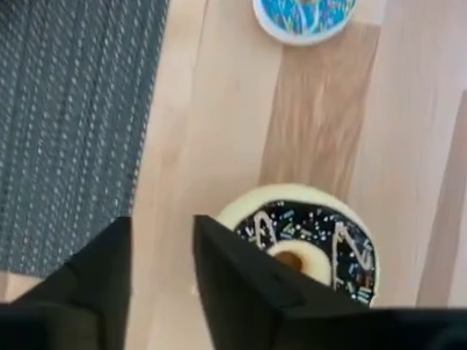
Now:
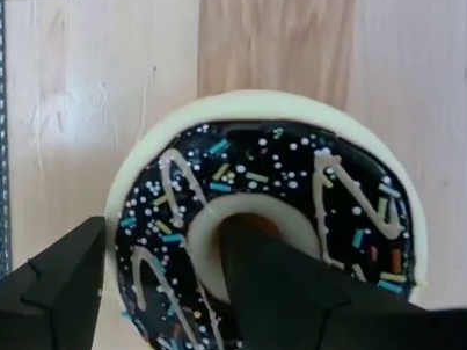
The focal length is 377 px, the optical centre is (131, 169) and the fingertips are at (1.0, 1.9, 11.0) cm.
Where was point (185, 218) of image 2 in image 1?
[263, 249]
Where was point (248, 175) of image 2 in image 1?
[301, 231]
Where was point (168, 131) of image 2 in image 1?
[259, 201]
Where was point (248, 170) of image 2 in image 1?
[302, 228]
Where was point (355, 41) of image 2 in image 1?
[356, 163]
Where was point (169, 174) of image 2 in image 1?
[259, 225]
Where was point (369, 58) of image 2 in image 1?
[363, 174]
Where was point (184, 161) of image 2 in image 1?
[269, 219]
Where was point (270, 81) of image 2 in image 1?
[304, 177]
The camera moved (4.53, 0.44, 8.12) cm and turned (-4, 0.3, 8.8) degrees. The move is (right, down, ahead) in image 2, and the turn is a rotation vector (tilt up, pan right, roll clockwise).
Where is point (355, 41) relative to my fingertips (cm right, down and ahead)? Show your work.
Same point in image 1: (356, 163)
Lens distortion: small
With the camera's turn undone = (356, 163) rotated by (4, -0.3, -8.8) degrees = (349, 102)
Disparity in y = 102 − 41 = 61 px
Pixels from centre = 102 − 169 = -67 px
Depth = (focal length × move down − pixels from centre × move ahead) / disparity = (377 × 0.44 − (-67) × 8.12) / 61 = (165.88 − (-544.04)) / 61 = 709.92 / 61 = 11.6 cm
Right of the camera = (x − centre x) × depth / focal length = (355 − 131) × 11.6 / 377 = 6.9 cm
Down from the camera = (y − centre y) × depth / focal length = (41 − 169) × 11.6 / 377 = -3.9 cm
Offset = (right, down, depth) − fingertips = (6.9, -3.9, 11.6) − (1.0, 1.9, 11.0) = (5.9, -5.8, 0.6) cm
Between the fingers? no
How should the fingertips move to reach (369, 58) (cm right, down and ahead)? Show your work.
Same point in image 1: (363, 174)
Lens distortion: small
With the camera's turn undone = (363, 174) rotated by (4, -0.3, -8.8) degrees = (357, 112)
Disparity in y = 112 − 58 = 54 px
Pixels from centre = 112 − 169 = -57 px
Depth = (focal length × move down − pixels from centre × move ahead) / disparity = (377 × 0.44 − (-57) × 8.12) / 54 = (165.88 − (-462.84)) / 54 = 628.72 / 54 = 11.6 cm
Right of the camera = (x − centre x) × depth / focal length = (369 − 131) × 11.6 / 377 = 7.3 cm
Down from the camera = (y − centre y) × depth / focal length = (58 − 169) × 11.6 / 377 = -3.4 cm
Offset = (right, down, depth) − fingertips = (7.3, -3.4, 11.6) − (1.0, 1.9, 11.0) = (6.3, -5.3, 0.6) cm
Between the fingers? no
